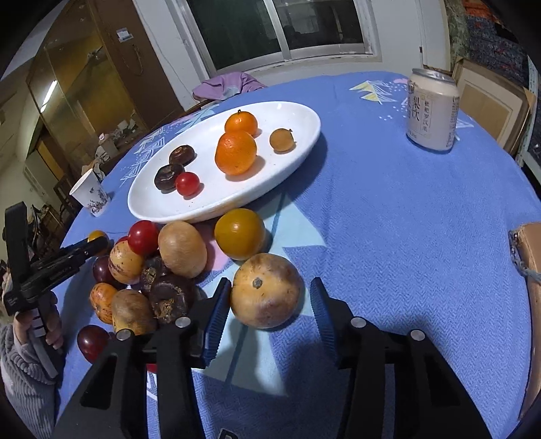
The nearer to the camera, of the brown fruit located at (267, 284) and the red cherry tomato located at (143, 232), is the brown fruit.
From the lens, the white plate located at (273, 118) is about 0.278 meters away.
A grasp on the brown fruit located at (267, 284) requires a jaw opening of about 0.038 meters.
